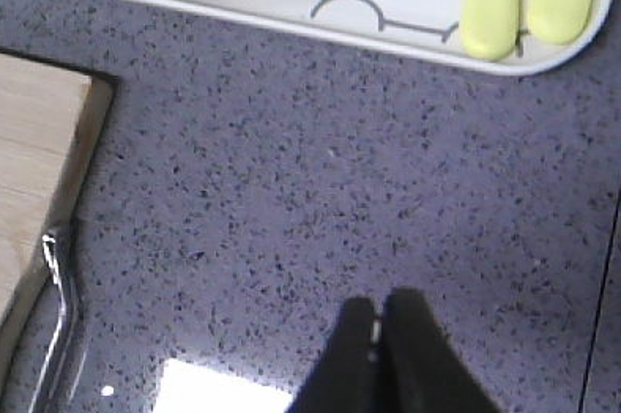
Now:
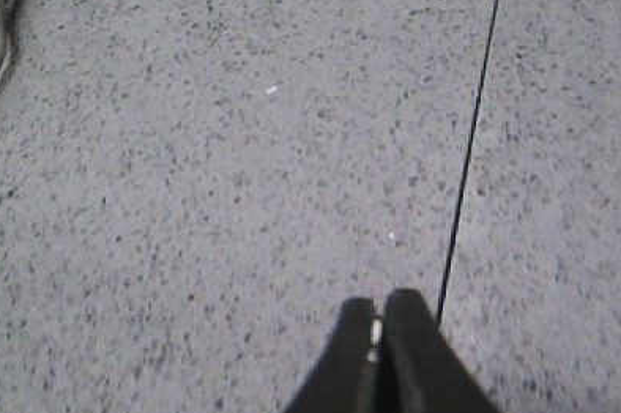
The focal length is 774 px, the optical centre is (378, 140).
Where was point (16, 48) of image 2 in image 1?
[82, 295]
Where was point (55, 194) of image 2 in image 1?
out of view
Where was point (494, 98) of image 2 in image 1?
out of view
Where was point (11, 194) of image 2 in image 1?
out of view
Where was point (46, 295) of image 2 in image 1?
out of view
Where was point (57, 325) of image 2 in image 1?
out of view
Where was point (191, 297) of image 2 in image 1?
out of view
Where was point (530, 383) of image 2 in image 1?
out of view
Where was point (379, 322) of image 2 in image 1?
on the gripper
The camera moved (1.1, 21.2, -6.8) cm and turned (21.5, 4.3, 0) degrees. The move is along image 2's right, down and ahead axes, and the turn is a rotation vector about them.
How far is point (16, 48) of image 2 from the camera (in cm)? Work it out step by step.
In image 1: (82, 295)
Lens distortion: small
Corrected for the turn = (82, 295) rotated by (-21.5, -4.3, 0) degrees = (-45, 653)
Parallax in y = 653 - 48 = 605 px
Pixels from centre = 653 - 140 = 513 px
Depth = (focal length * move down - pixels from centre * move ahead) / parallax = (774 * 21.2 - 513 * (-6.8)) / 605 = (16408.8 - (-3488.4)) / 605 = 19897.2 / 605 = 32.9 cm
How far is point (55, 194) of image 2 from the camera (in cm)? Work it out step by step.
In image 1: out of view, so can't triangulate
Depth: about 28.6 cm
